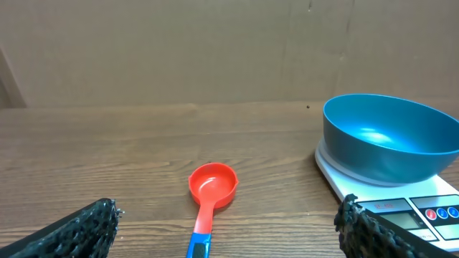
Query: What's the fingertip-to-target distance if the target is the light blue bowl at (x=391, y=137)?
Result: About 38.1 cm.
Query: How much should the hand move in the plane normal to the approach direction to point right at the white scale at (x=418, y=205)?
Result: It's 23.3 cm right and 13.7 cm down in the gripper's frame.
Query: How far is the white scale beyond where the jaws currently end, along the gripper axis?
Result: Looks like 14.5 cm.
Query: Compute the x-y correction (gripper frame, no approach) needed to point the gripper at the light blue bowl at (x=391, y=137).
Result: Move 26.0 cm right and 10.3 cm down.
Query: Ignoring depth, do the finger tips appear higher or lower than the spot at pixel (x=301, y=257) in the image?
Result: In the image, the finger tips appear higher than the spot at pixel (x=301, y=257).
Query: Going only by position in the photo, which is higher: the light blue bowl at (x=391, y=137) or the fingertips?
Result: The light blue bowl at (x=391, y=137) is higher in the photo.
